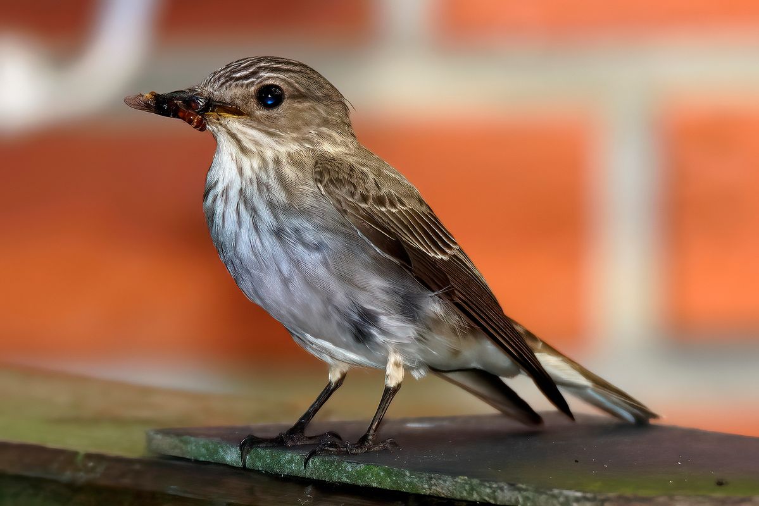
<question>What is the distance between the camera and the bird at (356, 253), in cm? Number only.</question>
<answer>35.6</answer>
